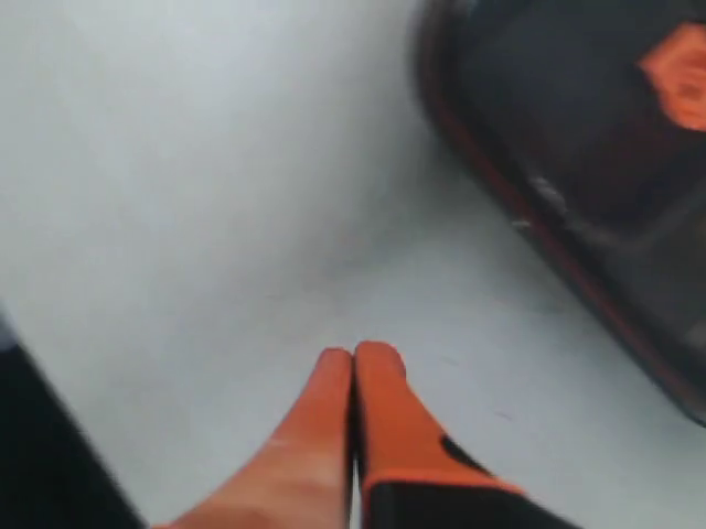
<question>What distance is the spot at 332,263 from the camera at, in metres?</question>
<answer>~0.264 m.</answer>
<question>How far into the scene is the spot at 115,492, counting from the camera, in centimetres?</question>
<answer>~26.5 cm.</answer>
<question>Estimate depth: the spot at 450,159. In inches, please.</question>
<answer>~10.3 in.</answer>
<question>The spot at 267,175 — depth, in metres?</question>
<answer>~0.263 m.</answer>
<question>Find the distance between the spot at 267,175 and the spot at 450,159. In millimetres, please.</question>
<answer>~89 mm.</answer>
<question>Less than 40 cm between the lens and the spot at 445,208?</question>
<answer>Yes.</answer>
